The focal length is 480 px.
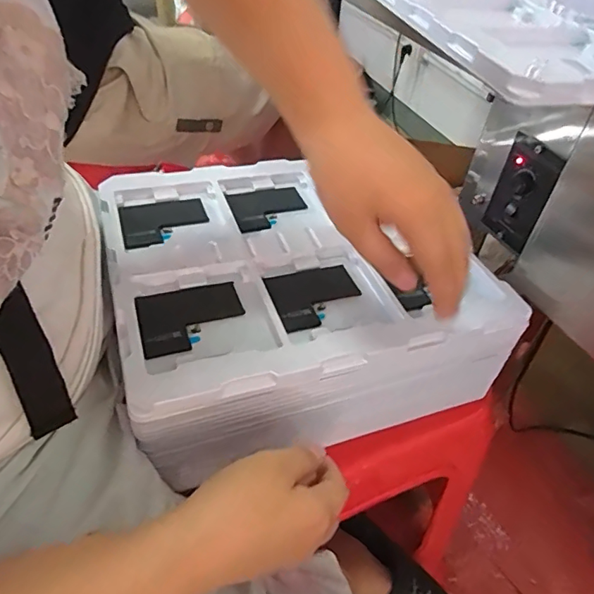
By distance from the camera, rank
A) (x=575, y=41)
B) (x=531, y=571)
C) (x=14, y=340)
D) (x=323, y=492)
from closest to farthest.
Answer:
(x=14, y=340) → (x=323, y=492) → (x=575, y=41) → (x=531, y=571)

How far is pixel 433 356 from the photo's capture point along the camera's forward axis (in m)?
0.382

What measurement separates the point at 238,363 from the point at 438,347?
158 mm

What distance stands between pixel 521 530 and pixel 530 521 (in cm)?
2.7

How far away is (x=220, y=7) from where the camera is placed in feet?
0.895

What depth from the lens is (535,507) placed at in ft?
2.841

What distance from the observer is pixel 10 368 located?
26.3 cm

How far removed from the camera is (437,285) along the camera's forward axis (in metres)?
0.301

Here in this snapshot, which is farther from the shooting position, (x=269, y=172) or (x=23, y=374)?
(x=269, y=172)

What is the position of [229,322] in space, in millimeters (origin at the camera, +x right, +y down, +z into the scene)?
(-51, 19, 370)

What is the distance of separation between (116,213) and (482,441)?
16.44 inches

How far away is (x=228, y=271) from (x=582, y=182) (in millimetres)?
304

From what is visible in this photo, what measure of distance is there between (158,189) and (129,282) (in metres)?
0.133

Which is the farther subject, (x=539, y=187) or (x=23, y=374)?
(x=539, y=187)

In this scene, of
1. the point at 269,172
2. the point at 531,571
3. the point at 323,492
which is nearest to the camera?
the point at 323,492

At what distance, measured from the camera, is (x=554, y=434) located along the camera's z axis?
3.251ft

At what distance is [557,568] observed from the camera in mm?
789

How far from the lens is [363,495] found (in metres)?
0.448

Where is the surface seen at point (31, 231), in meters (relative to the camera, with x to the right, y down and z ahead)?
(-0.118, -0.029, 0.218)

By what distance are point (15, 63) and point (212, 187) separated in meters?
0.291

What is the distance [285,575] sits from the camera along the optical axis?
390mm

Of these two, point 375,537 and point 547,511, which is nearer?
point 375,537

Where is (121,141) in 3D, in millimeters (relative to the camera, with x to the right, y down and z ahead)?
(-264, -235, 734)
